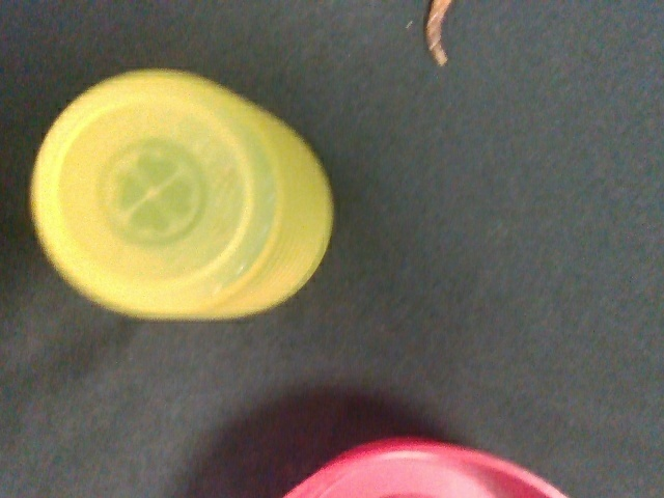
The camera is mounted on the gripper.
Is it more than 8 in from the camera to the spot at pixel [221, 195]? Write 1 for yes and 0 for no. 0
How far is it from the spot at pixel [173, 314] over to the spot at pixel [359, 93], in inches? Leave out the unit. 4.5
Where along the depth axis is the spot at pixel [122, 360], counting from the camera, in inches? Leave out the unit. 8.8
